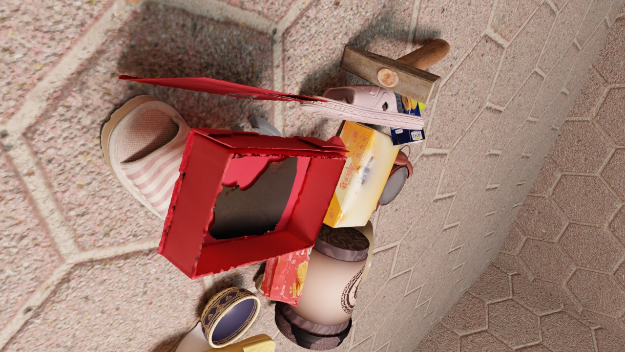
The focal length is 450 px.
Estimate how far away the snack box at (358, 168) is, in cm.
87.2
